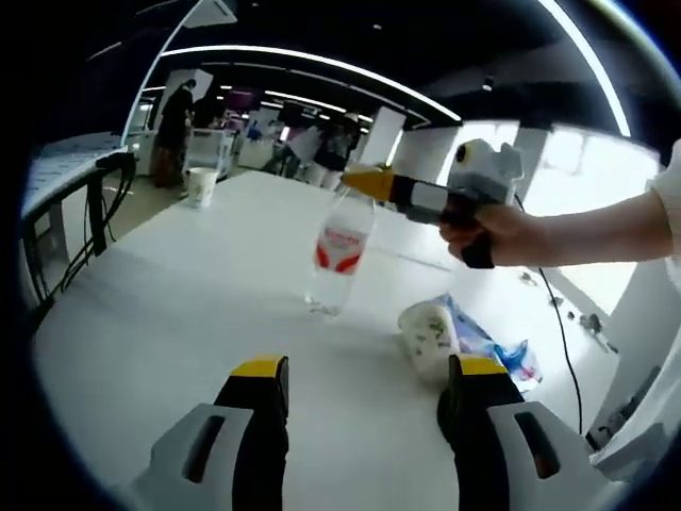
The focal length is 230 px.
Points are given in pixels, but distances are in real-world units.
How much is the distance from point column 328, row 166 to point column 226, row 196? Answer: 207.9 cm
Estimate depth: point column 231, row 124. Answer: 238.7 cm
How distant is point column 190, row 360 from point column 231, row 124? Answer: 349.8 cm
Okay, point column 328, row 166 versus point column 545, row 240: which one's closer to the camera? Answer: Point column 545, row 240
Of point column 365, row 134 and point column 226, row 196, which one is farther from the camera? Answer: Point column 365, row 134
Work out which of point column 291, row 192 and point column 190, row 360 is closer to the camera. Answer: Point column 190, row 360
For the log: distance between point column 291, row 192 and point column 365, row 134? Answer: 522.2 cm
